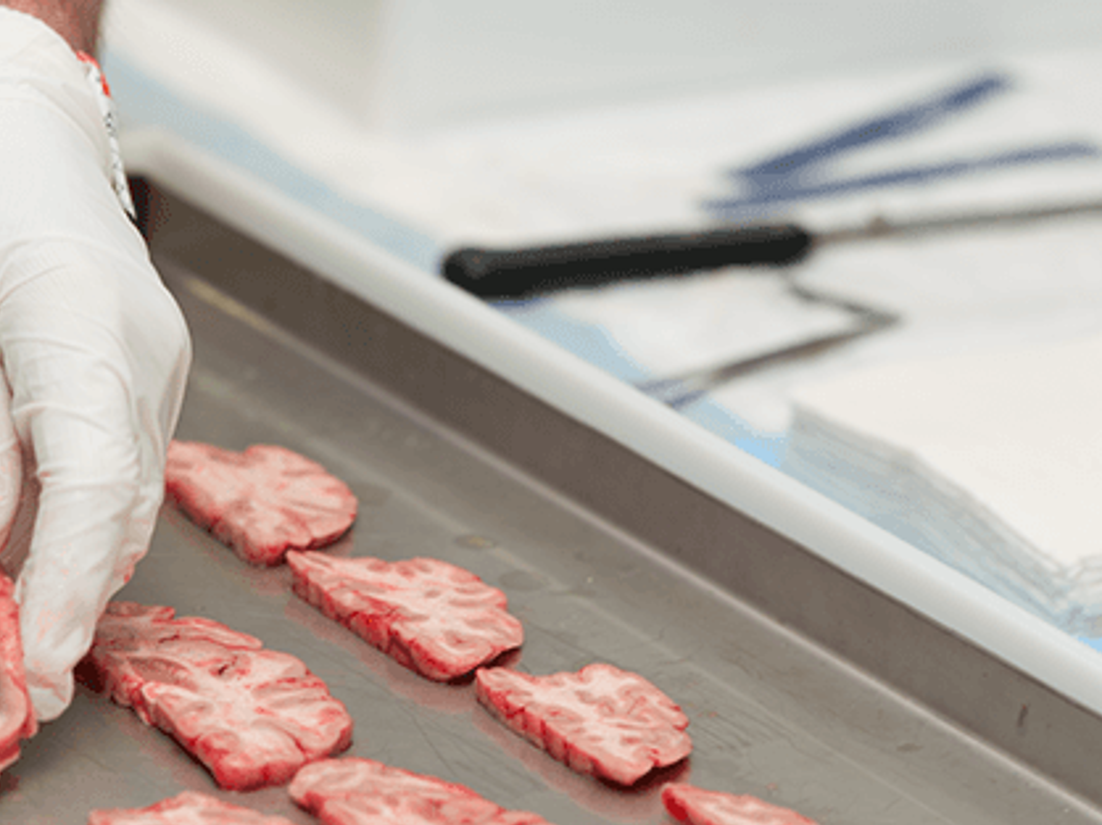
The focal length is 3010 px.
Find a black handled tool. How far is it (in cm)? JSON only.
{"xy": [623, 259], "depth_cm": 103.4}
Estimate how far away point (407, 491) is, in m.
0.91
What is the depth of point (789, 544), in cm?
82.3
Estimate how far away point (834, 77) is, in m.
1.28
